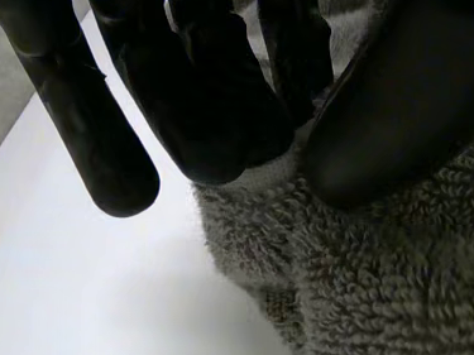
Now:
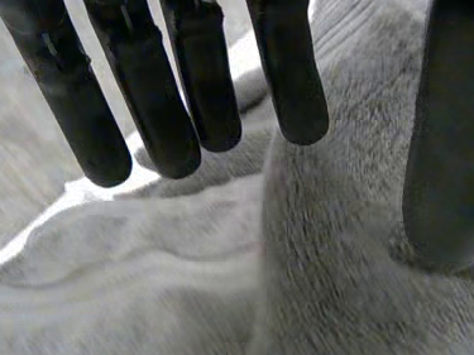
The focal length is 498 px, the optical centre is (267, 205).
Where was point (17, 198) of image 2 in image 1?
out of view
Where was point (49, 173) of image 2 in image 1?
out of view
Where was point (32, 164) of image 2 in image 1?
out of view
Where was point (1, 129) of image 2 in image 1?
out of view
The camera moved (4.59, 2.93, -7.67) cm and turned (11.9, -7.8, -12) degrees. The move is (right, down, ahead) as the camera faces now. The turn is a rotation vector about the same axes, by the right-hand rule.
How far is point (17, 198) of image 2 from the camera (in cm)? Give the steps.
Same point in image 1: out of view, so can't triangulate
Depth by eye ~ 63.2 cm
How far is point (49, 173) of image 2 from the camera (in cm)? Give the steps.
Same point in image 1: out of view, so can't triangulate
Depth by eye ~ 66.2 cm
